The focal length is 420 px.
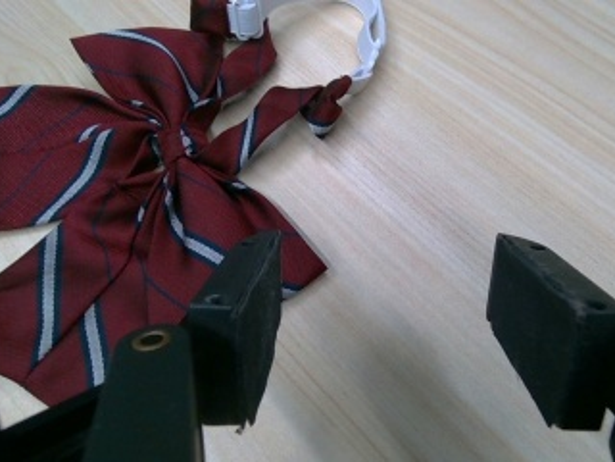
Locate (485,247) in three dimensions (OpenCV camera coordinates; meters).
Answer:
(0.061, 0.006, 0.139)

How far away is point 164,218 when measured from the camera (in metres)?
0.152

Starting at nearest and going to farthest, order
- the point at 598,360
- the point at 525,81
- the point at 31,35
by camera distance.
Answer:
the point at 598,360 → the point at 525,81 → the point at 31,35

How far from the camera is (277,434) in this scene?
12.6cm

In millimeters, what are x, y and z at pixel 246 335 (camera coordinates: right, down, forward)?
(-10, 18, 72)

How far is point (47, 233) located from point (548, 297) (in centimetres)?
16.1

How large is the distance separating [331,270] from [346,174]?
3.7cm

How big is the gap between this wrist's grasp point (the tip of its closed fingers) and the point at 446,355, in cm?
4.4

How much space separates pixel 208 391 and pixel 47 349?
0.317 ft

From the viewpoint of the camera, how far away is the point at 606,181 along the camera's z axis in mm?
142

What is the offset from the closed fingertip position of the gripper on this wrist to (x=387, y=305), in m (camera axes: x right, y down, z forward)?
(0.007, 0.018, 0.025)

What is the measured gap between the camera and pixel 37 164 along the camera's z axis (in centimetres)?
16.5

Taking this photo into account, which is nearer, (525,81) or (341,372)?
(341,372)

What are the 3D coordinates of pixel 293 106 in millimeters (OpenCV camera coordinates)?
(-5, -46, 158)

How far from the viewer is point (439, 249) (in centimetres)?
14.1

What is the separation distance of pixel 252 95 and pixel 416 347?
4.58 inches

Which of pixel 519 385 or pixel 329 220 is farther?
pixel 329 220

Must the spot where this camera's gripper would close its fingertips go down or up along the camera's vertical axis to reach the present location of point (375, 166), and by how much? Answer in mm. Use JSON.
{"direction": "up", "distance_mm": 31}

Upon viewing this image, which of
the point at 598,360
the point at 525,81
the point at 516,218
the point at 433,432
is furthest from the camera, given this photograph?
the point at 525,81

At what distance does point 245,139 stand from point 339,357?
0.085 m

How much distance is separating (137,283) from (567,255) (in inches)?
5.75

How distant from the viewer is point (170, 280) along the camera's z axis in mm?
145

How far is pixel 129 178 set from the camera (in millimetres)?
158

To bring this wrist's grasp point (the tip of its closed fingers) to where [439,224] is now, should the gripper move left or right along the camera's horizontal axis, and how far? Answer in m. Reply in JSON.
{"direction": "right", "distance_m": 0.027}

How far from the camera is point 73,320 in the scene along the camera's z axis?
0.142 m

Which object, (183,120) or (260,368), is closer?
(260,368)

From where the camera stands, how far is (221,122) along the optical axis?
6.69 inches
